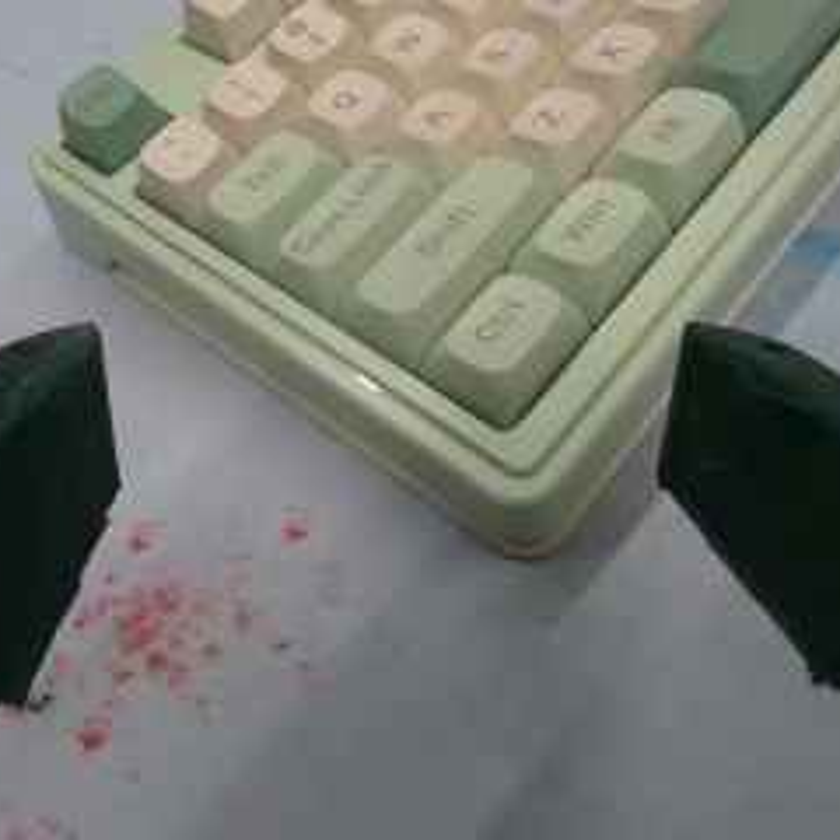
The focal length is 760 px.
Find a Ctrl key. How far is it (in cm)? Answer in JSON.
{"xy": [495, 358], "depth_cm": 11.4}
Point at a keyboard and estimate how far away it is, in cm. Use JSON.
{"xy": [435, 197], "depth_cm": 13.6}
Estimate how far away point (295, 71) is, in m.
0.155
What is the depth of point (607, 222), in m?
0.121
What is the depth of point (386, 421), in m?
0.124
